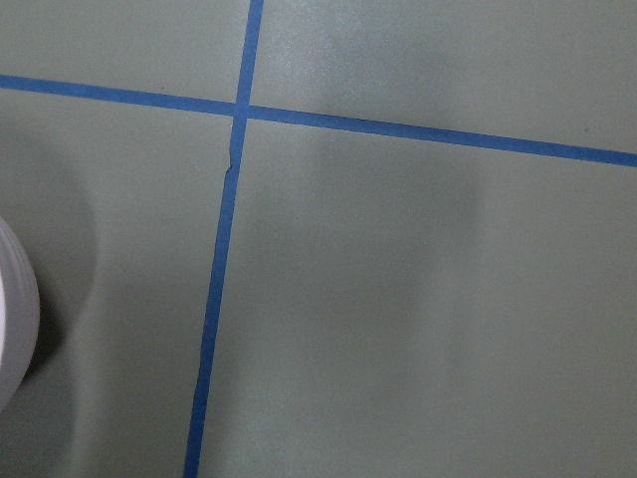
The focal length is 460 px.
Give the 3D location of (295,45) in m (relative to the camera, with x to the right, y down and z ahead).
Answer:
(-0.019, -0.145, 0.348)

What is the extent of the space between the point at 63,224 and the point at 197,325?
0.399 ft

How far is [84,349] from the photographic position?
326mm

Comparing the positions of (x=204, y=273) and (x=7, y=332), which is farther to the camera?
(x=204, y=273)

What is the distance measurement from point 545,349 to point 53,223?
36.9 cm

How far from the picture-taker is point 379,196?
34.1 cm

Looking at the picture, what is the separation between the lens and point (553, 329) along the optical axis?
337mm

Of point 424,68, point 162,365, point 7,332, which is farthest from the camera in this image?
point 424,68

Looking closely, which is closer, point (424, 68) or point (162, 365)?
point (162, 365)

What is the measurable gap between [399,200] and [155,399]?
0.226 metres

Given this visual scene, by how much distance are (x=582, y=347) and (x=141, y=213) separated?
336mm

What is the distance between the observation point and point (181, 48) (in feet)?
1.133

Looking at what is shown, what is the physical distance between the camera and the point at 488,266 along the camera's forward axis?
33.9 centimetres

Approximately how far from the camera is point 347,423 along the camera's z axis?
1.075 feet

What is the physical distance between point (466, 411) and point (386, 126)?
216 mm

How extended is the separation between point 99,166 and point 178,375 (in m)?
0.162

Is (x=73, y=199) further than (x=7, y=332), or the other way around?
(x=73, y=199)

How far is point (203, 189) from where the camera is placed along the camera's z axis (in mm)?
338

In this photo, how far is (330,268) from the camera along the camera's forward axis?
13.22 inches

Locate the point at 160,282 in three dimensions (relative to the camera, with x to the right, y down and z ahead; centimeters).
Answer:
(-11.5, 3.2, 33.2)

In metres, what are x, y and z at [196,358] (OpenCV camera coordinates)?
(-0.088, 0.087, 0.328)

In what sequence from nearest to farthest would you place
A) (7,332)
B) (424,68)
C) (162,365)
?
(7,332), (162,365), (424,68)

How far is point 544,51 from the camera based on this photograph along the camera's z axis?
35.3cm
